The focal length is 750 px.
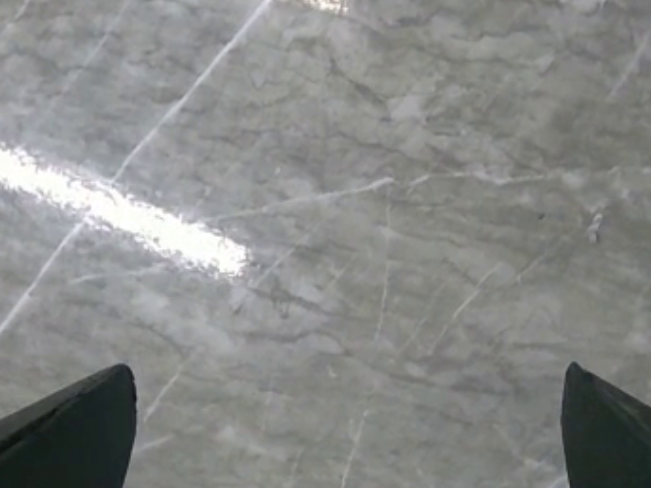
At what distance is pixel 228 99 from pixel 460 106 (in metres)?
0.094

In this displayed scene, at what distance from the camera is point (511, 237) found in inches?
11.72

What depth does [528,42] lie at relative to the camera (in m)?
0.284

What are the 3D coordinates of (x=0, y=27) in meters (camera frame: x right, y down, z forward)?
(-0.135, -0.090, 0.323)

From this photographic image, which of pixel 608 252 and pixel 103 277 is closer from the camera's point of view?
pixel 608 252

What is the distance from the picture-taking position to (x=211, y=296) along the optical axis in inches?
12.84

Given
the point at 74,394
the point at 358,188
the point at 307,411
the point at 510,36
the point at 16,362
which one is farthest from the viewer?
the point at 16,362

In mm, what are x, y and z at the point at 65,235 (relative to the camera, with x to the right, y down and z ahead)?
(-114, -3, 334)

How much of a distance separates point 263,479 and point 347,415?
0.169ft

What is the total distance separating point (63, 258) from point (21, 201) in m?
0.030

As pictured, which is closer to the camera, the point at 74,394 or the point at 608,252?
the point at 74,394

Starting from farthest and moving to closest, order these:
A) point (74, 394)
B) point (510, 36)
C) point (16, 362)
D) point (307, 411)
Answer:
1. point (16, 362)
2. point (307, 411)
3. point (510, 36)
4. point (74, 394)

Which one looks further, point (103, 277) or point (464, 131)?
point (103, 277)

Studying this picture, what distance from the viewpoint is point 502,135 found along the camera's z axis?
11.49 inches

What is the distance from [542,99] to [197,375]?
0.615 feet

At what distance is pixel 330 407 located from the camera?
325 millimetres

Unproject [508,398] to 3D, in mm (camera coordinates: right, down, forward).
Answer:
(78, 66, 309)

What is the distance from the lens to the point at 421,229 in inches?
11.97

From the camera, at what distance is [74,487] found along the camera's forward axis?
0.397 feet

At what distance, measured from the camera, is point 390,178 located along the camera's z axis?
303 mm

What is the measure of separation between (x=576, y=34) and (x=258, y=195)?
140 millimetres

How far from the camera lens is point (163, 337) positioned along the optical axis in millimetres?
333

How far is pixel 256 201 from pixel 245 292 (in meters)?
0.040
